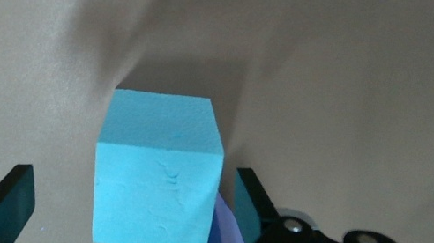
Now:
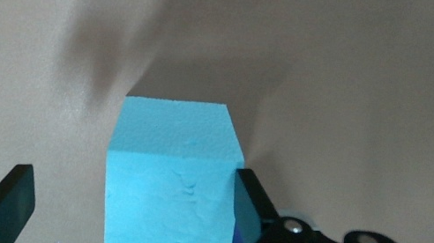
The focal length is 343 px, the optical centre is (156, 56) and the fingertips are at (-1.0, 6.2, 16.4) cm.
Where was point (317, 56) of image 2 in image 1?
[292, 57]
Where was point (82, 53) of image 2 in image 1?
[67, 50]
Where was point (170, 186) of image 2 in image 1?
[155, 176]
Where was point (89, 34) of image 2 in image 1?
[73, 33]
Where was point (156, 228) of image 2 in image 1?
[141, 214]
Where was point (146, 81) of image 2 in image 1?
[135, 75]
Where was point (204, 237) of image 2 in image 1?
[185, 222]
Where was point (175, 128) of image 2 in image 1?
[161, 121]
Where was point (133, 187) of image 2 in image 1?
[121, 176]
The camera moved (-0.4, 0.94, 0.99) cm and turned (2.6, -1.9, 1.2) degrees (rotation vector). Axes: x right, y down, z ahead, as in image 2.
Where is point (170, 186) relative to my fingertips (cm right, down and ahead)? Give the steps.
Match in image 1: (155, 176)
Lens distortion: small
With the camera's turn undone = (155, 176) rotated by (-2.6, 1.9, -1.2) degrees = (169, 194)
Parallax in y = 194 - 186 = 8 px, too small to triangulate
Estimated depth ~ 14.5 cm
Right of the camera = (x - centre x) * depth / focal length = (170 - 156) * 14.5 / 343 = 0.6 cm
Down from the camera = (y - centre y) * depth / focal length = (186 - 56) * 14.5 / 343 = 5.5 cm
Offset = (right, down, depth) - fingertips = (0.6, 5.5, 14.5) - (-1.0, 6.2, 16.4) = (1.6, -0.7, -1.9) cm
Between the fingers? yes
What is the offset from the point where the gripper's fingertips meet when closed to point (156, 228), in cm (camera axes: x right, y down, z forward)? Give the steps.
Match in image 1: (141, 214)
Lens distortion: small
With the camera's turn undone = (141, 214) rotated by (-2.6, 1.9, -1.2) degrees = (156, 233)
Parallax in y = 233 - 228 = 5 px, too small to triangulate
Estimated depth ~ 15.1 cm
Right of the camera = (x - centre x) * depth / focal length = (156 - 156) * 15.1 / 343 = 0.0 cm
Down from the camera = (y - centre y) * depth / focal length = (228 - 56) * 15.1 / 343 = 7.6 cm
Offset = (right, down, depth) - fingertips = (0.0, 7.6, 15.1) - (-1.0, 6.2, 16.4) = (1.0, 1.4, -1.3) cm
Between the fingers? maybe
